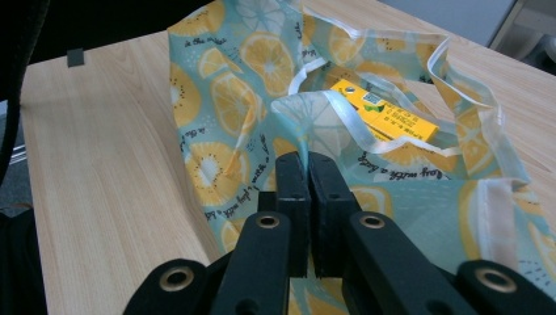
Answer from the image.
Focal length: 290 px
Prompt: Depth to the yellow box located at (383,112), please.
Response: roughly 6.2 inches

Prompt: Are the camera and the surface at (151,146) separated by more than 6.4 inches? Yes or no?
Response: yes

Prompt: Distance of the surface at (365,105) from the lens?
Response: roughly 6.3 inches

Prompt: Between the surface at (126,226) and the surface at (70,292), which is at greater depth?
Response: the surface at (126,226)

